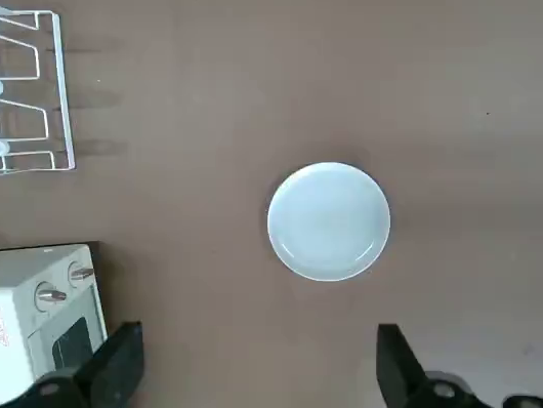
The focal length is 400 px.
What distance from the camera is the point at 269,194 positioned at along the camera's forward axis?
61.7 centimetres

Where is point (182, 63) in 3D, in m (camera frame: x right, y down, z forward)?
(-0.130, -0.208, 0.587)

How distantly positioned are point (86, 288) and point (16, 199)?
191mm

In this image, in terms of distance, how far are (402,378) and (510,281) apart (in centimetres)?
62.6

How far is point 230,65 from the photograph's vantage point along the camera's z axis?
1.914 ft

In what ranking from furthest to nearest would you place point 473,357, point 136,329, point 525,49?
point 473,357
point 525,49
point 136,329

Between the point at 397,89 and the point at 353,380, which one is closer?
the point at 397,89

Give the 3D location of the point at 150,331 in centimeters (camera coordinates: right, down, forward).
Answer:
(-20.4, 21.5, 67.5)

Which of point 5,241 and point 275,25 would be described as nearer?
point 275,25

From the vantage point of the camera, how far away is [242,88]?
0.59m

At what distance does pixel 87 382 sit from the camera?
108 mm

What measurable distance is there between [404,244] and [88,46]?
0.56m

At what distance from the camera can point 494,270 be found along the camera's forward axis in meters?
0.62

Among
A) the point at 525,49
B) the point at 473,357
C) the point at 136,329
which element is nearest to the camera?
the point at 136,329

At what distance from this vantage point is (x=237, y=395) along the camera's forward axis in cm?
69.0

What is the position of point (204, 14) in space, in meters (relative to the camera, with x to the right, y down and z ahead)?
(-0.097, -0.273, 0.572)

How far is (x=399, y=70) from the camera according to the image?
1.870 ft

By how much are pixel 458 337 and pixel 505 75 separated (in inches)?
16.44

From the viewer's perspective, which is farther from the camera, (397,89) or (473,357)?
(473,357)

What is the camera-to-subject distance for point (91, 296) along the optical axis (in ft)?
2.02

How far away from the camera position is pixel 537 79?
56.0 cm

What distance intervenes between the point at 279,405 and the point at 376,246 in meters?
0.33

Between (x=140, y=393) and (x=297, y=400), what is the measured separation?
274mm
